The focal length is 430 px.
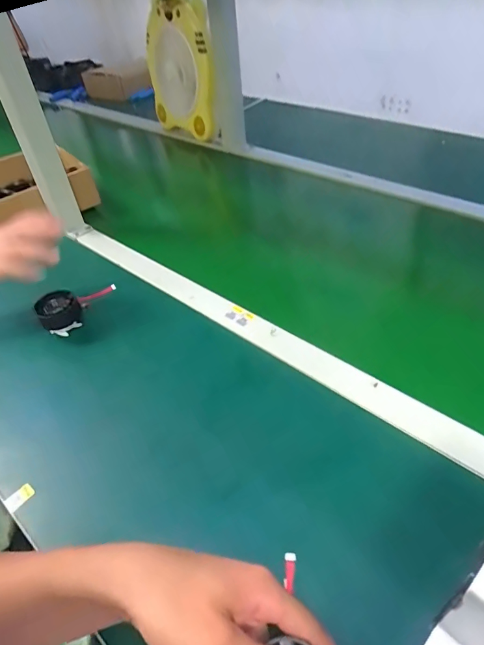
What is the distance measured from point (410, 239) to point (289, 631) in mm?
1763

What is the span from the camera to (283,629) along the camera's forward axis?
275 mm

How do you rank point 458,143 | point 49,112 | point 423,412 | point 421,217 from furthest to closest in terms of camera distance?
point 421,217
point 49,112
point 458,143
point 423,412

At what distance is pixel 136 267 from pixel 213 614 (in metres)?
0.526

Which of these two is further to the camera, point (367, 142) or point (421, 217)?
point (421, 217)

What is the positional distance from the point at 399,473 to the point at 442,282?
1.575 m

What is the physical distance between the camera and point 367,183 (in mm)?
817

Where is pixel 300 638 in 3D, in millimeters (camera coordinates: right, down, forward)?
(38, 204, 272)

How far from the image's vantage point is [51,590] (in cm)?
26.8

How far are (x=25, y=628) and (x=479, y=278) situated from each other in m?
1.855

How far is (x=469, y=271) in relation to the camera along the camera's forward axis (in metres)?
1.733

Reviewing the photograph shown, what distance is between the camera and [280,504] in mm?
402

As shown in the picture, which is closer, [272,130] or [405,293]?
[272,130]

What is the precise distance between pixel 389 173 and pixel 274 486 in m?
1.022

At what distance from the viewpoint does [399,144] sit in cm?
110.7

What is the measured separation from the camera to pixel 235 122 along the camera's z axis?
3.151ft

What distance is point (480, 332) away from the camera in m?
1.800

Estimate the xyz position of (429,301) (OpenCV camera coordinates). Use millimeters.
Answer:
(796, -90, 1801)

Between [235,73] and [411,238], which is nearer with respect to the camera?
[235,73]

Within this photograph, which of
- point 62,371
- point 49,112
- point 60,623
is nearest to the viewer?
point 60,623

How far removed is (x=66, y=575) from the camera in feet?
0.885

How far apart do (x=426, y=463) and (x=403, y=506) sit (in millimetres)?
46

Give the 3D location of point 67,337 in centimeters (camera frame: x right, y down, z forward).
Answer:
(-22.9, 2.0, 56.8)
